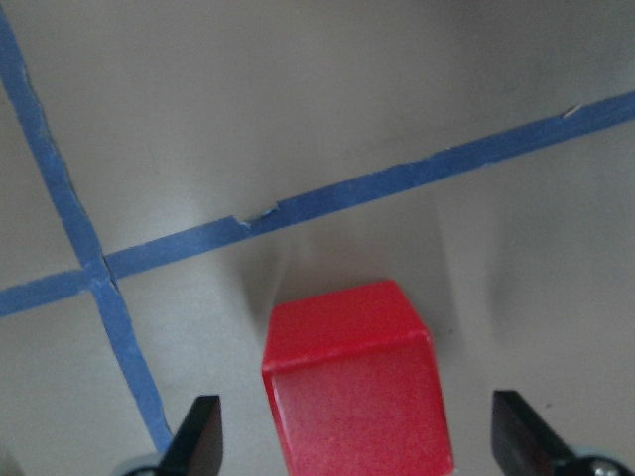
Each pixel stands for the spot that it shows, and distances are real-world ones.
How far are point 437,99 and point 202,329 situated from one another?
12.0 cm

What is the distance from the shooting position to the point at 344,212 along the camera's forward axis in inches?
6.61

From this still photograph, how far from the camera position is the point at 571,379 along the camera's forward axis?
7.34 inches

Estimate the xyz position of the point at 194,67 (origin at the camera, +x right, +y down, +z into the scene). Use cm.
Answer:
(-4.2, -5.7, 15.5)

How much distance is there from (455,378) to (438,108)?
0.343 ft

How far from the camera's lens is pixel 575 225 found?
0.173 metres

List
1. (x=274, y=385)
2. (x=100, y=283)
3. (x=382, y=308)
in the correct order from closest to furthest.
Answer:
(x=274, y=385) → (x=382, y=308) → (x=100, y=283)

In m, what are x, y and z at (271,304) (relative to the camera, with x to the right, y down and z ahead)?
(-0.018, 0.025, 0.174)

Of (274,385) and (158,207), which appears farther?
(158,207)

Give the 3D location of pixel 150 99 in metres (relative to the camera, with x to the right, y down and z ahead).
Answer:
(-0.057, -0.047, 0.156)

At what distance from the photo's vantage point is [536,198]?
170mm

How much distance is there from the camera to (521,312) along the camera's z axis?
17.9 cm

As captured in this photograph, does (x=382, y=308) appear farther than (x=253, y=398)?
No

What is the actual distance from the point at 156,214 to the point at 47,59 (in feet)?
0.202

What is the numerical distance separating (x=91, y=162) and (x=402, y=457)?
0.139 metres

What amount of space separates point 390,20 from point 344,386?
0.118 metres

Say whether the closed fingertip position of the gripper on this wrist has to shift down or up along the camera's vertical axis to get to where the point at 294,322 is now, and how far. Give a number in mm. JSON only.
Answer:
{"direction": "up", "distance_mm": 30}

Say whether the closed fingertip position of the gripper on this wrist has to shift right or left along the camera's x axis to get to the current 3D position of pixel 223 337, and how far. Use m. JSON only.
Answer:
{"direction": "left", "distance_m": 0.048}

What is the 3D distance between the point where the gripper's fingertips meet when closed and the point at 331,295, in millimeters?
39

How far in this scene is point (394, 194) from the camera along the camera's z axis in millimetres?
167

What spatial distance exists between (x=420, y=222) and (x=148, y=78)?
107 millimetres

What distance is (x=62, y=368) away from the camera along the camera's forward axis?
0.176 m

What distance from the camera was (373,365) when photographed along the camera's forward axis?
0.127m

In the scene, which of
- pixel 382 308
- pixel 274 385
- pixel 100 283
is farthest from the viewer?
pixel 100 283

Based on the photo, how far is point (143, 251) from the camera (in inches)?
6.59

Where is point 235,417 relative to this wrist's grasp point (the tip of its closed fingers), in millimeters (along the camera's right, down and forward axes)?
(-45, 14, 23)

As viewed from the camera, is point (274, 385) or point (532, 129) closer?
point (274, 385)
